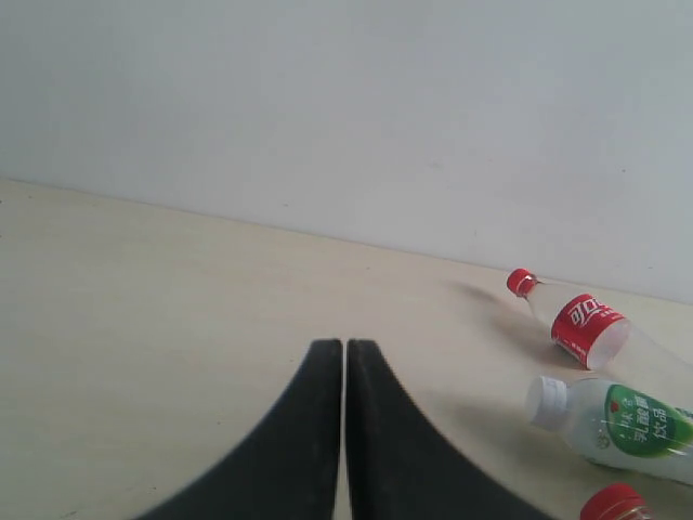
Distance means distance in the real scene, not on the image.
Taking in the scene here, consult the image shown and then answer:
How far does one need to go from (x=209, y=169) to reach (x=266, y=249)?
12.4 centimetres

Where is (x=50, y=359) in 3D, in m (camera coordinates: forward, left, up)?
(0.407, 0.222, -0.093)

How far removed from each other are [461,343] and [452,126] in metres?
0.26

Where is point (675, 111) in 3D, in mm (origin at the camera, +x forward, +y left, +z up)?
(635, -390, 147)

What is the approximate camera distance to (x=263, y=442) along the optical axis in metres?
0.08

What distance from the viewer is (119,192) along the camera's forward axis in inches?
26.33

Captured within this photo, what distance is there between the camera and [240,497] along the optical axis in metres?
0.06

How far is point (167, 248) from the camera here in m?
0.59

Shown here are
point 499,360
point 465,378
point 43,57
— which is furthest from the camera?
point 43,57

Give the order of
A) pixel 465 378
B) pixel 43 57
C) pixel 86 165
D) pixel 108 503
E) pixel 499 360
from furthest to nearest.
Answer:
pixel 86 165 → pixel 43 57 → pixel 499 360 → pixel 465 378 → pixel 108 503

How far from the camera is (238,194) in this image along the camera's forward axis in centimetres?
67.3

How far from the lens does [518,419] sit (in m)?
0.45

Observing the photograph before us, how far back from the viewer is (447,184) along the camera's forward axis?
2.208 ft

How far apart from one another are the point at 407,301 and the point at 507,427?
18.7 cm

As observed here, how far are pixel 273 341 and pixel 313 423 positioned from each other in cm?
41.0

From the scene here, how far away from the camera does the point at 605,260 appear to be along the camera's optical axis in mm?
729

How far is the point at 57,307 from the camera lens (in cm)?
46.5

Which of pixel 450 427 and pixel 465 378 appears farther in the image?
pixel 465 378

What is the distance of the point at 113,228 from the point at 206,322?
0.21 meters

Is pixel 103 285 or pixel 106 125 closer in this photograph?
pixel 103 285

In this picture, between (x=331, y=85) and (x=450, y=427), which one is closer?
(x=450, y=427)

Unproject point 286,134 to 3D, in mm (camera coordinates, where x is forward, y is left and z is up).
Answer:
(638, 70, 121)

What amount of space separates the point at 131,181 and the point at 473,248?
0.45 metres
